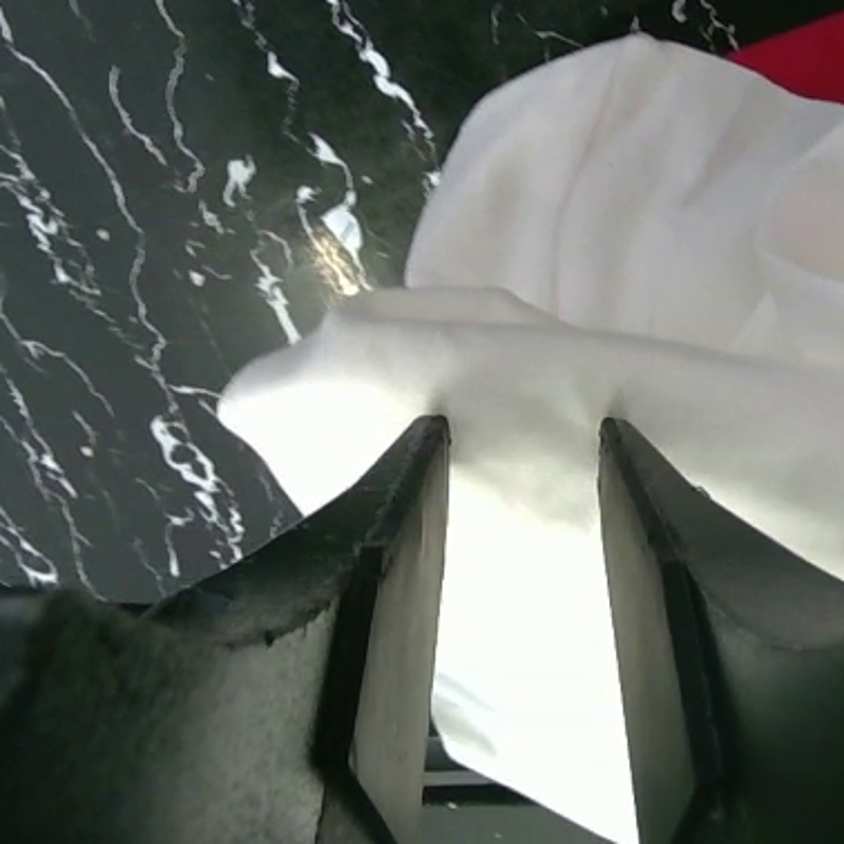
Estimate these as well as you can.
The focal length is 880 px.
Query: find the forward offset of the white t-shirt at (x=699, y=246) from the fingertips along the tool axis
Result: ~4.8 centimetres.
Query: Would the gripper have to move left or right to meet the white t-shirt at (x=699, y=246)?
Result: Right.
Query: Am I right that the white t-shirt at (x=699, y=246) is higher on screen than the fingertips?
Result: Yes.
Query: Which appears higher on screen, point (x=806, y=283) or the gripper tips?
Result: Point (x=806, y=283).
